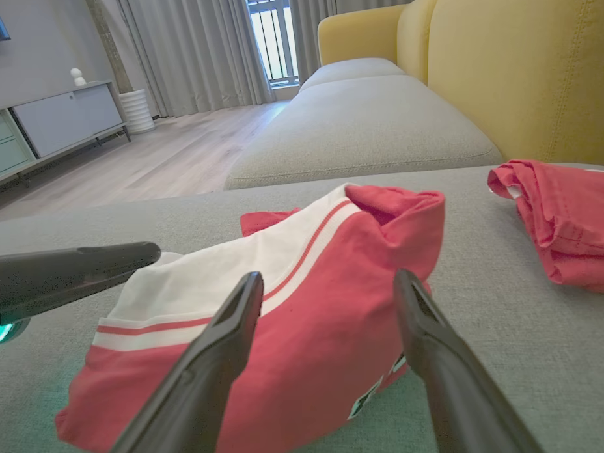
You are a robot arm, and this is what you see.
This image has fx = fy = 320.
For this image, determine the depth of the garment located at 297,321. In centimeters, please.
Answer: About 12.8 cm.
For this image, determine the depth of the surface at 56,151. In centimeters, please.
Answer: About 225.4 cm.
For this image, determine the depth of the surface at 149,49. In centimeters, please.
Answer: About 363.6 cm.
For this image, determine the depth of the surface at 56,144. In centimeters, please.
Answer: About 226.0 cm.
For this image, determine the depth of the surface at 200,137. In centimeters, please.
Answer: About 266.7 cm.
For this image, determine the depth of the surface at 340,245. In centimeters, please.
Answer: About 12.8 cm.
